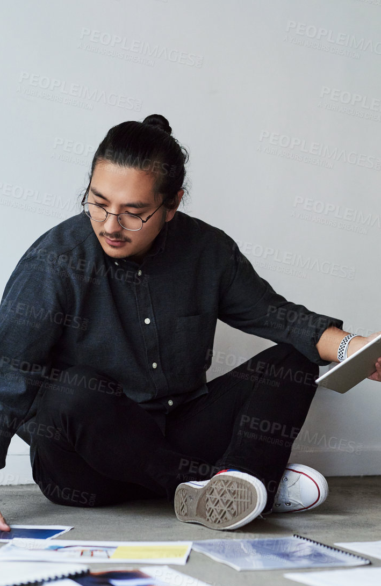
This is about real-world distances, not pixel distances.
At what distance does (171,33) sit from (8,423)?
1353 mm

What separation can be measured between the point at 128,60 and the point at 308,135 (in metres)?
0.61

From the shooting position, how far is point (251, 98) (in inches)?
92.1

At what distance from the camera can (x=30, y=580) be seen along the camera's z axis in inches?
38.7

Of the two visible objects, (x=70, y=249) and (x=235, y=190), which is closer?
(x=70, y=249)

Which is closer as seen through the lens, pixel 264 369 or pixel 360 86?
pixel 264 369

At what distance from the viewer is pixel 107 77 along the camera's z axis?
216cm

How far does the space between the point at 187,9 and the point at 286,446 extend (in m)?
1.38

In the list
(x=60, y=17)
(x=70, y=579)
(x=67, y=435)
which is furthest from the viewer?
(x=60, y=17)

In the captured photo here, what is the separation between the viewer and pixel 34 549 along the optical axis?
1.16 m

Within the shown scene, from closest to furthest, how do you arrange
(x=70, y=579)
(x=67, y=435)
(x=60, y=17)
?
(x=70, y=579)
(x=67, y=435)
(x=60, y=17)

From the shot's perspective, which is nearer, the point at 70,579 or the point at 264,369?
the point at 70,579

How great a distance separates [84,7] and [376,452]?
5.26ft

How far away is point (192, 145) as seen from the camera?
2.26 metres

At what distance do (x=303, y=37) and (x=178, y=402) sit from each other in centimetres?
133

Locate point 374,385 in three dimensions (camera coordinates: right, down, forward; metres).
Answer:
(0.58, 0.29, 2.46)

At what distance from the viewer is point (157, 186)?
1.48m

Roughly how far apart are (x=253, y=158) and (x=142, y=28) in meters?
0.49

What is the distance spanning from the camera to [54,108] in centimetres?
210

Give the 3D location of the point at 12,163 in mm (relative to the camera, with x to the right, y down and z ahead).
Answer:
(-476, -346, 2064)

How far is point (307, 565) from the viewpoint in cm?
115

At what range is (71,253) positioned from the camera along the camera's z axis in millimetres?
1554

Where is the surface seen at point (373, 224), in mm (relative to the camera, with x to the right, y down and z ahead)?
(580, -216, 2489)
